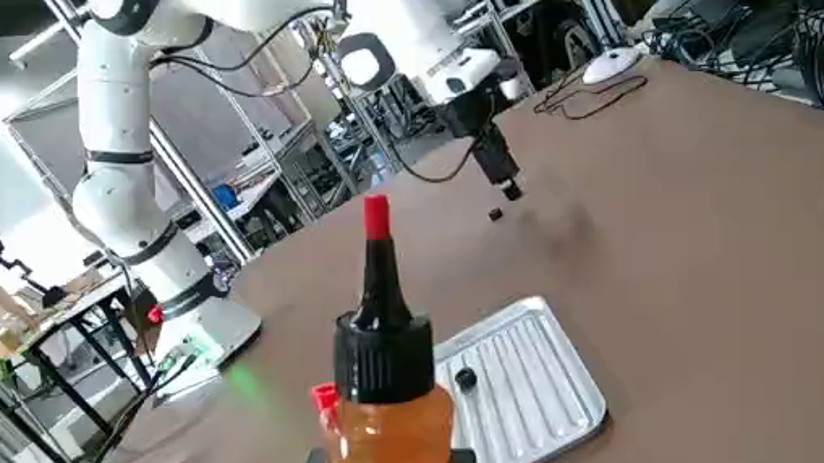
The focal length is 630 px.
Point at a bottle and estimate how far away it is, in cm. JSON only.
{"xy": [387, 426], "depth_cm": 12.6}
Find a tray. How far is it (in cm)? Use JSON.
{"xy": [535, 405], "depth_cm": 57.5}
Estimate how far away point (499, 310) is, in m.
0.774
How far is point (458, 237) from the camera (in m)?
1.063
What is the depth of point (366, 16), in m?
0.842
